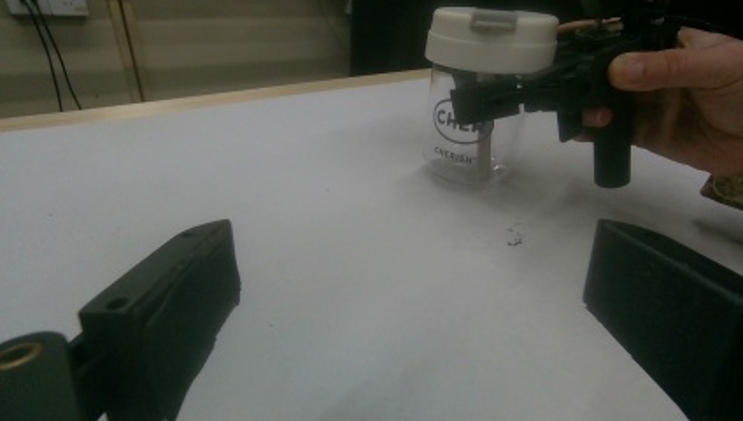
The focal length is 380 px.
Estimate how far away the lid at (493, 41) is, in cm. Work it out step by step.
Actual size ≈ 7.6 cm
Endpoints: (429, 37), (554, 45)
Size in pixels = √((554 - 429)² + (45 - 37)²) = 125 px
Distance from the camera = focal length × actual size / size in pixels = 380 × 7.6 / 125 = 23.1 cm
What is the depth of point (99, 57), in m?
1.147
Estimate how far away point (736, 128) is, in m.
0.211
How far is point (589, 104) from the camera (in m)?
0.215
